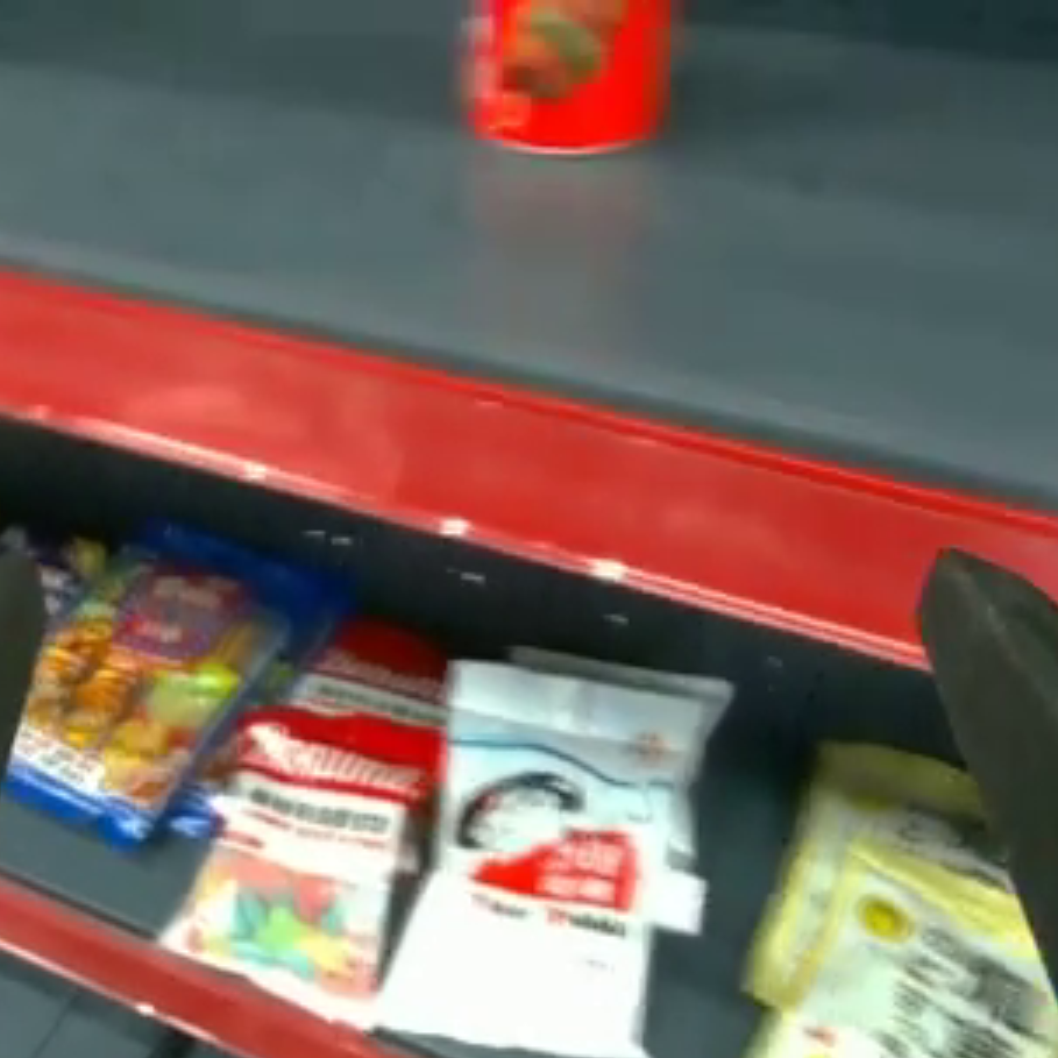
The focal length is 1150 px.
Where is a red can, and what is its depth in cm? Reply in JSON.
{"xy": [574, 71], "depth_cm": 36.3}
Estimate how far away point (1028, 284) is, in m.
0.321
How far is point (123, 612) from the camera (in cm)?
78.3
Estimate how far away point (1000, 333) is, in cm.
30.1
